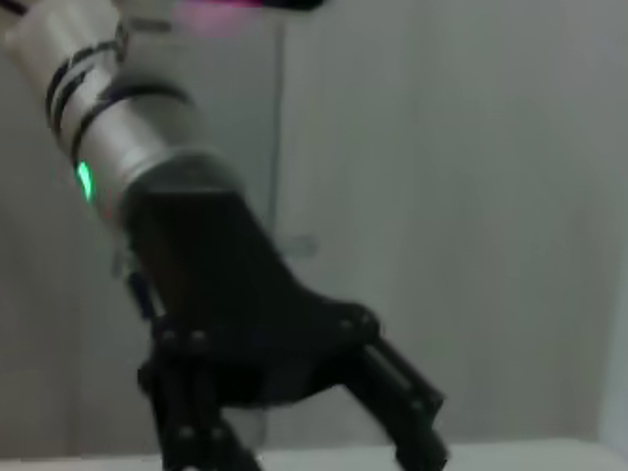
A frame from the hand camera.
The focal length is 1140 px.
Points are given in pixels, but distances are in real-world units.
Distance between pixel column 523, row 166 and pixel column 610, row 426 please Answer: 41 cm.
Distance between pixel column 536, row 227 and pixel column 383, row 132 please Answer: 39 cm.
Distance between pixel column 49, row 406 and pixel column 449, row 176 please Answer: 93 cm.
